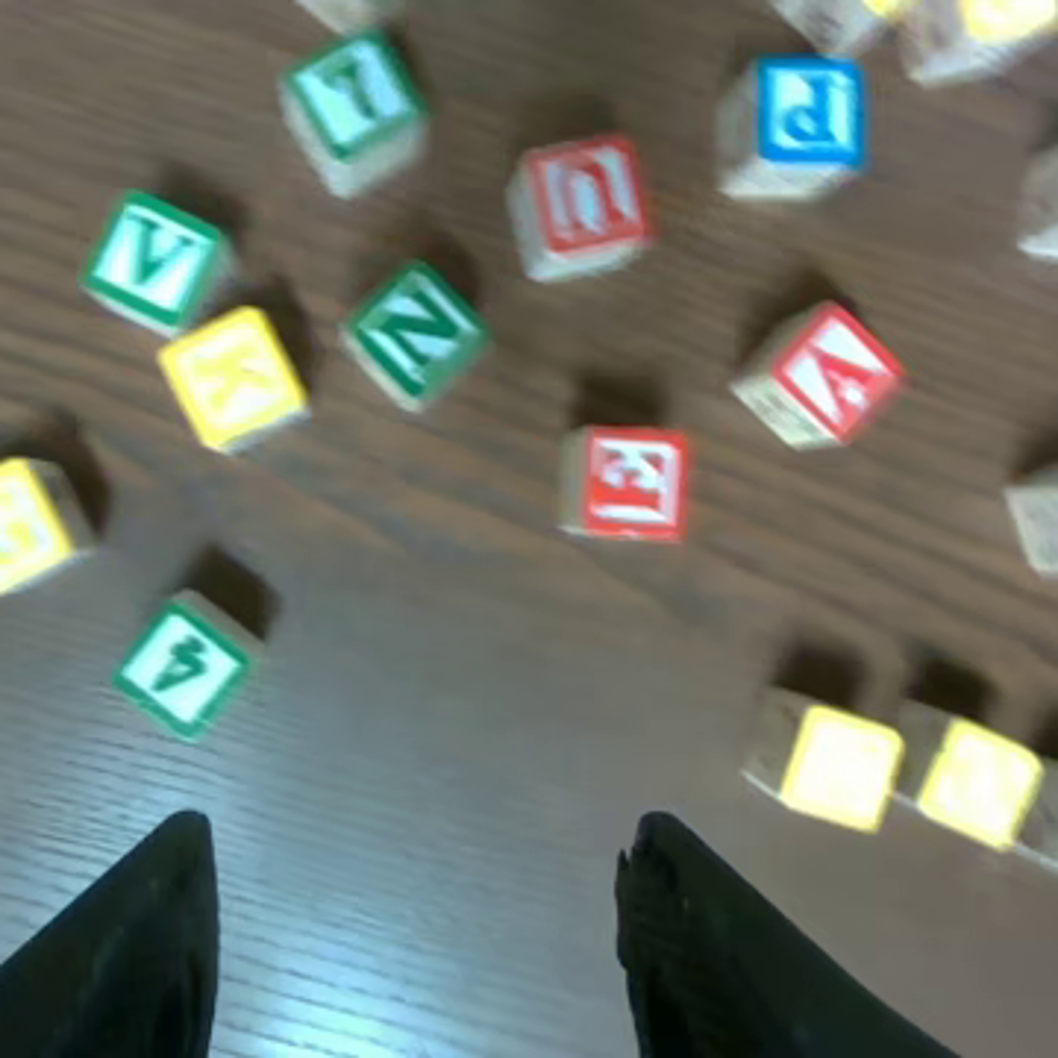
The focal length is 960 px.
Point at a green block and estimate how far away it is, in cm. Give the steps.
Pixel: (415, 336)
Opposite edges: (373, 293), (458, 379)
Apparent size = √((458 - 373)² + (379 - 293)²) = 121 px
Actual size ≈ 3.3 cm
Depth = focal length · actual size / apparent size = 960 · 3.3 / 121 = 26.2 cm
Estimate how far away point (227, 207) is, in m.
0.29
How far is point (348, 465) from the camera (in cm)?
29.5
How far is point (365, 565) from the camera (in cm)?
29.6
